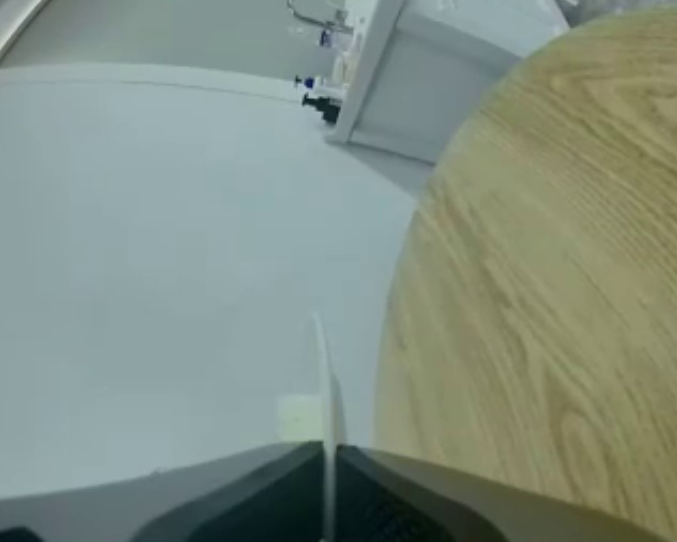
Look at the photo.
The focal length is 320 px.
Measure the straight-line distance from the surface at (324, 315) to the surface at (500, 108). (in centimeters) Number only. 66.0
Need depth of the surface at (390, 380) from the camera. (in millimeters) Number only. 450
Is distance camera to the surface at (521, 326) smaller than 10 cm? No.
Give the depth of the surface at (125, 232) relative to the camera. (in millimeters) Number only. 790
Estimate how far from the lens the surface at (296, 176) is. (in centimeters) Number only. 91.9
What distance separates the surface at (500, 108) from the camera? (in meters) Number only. 0.262
